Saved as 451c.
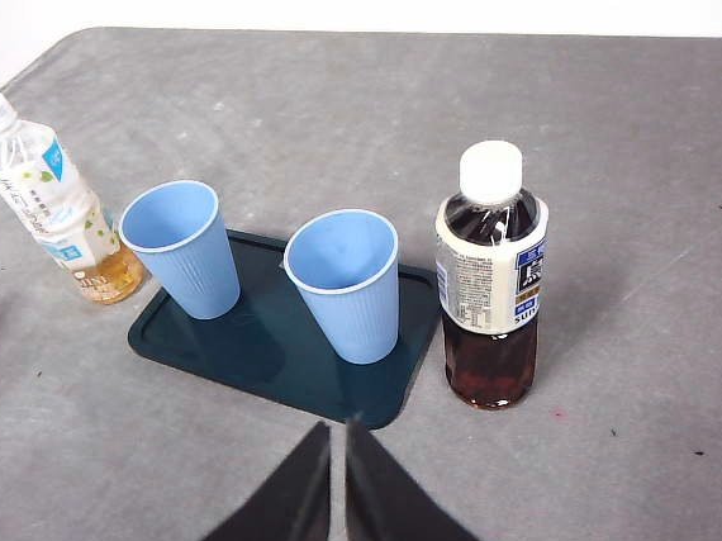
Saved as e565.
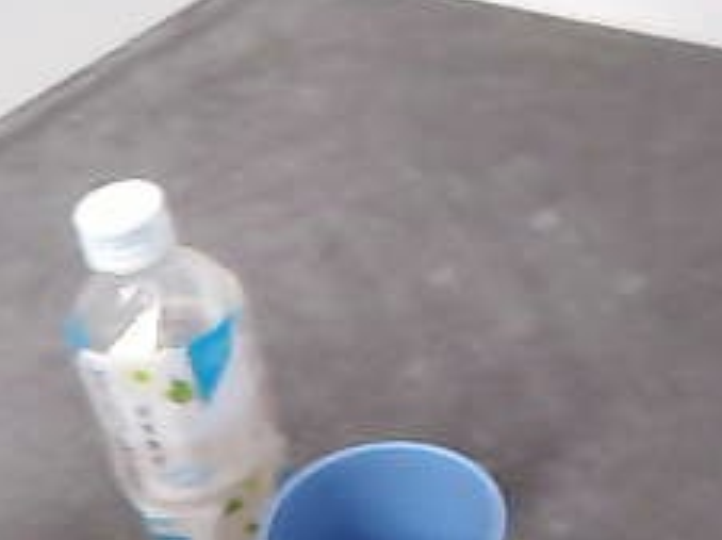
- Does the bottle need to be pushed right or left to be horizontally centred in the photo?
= right
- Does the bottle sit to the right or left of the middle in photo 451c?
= right
